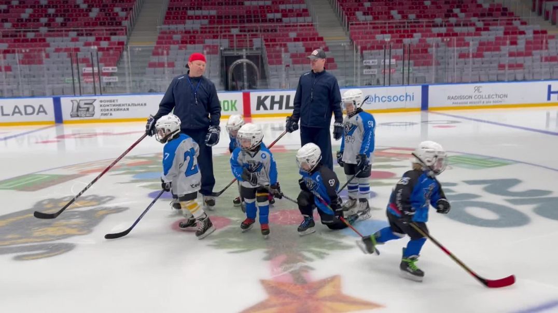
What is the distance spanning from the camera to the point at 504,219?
14.1 feet

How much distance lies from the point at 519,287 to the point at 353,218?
1596 mm

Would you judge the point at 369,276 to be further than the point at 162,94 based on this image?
No

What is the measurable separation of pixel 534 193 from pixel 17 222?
524cm

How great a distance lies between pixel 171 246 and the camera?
3.91 m

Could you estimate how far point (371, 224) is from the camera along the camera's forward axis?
14.1 feet

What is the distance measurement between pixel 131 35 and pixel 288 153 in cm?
1355

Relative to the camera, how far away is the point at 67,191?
5.79m

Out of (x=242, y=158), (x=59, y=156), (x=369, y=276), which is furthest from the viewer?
(x=59, y=156)

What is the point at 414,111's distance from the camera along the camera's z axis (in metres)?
14.2

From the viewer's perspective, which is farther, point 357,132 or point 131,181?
point 131,181

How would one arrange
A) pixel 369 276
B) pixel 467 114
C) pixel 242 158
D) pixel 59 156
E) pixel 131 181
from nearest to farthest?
pixel 369 276, pixel 242 158, pixel 131 181, pixel 59 156, pixel 467 114

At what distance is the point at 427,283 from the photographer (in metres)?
3.10

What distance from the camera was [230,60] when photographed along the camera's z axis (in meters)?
14.9

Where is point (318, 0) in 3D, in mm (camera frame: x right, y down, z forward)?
(1856, -7289, 22672)

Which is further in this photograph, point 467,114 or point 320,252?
point 467,114

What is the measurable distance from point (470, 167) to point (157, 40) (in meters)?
13.6

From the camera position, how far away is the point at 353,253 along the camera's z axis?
143 inches

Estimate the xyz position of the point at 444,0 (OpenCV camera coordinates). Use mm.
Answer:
(7411, -6993, 21750)

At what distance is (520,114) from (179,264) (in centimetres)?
1176

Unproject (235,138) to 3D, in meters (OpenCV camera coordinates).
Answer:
(-0.44, -0.18, 4.95)

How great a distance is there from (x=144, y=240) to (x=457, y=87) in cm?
1240

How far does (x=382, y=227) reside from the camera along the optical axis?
13.8 feet
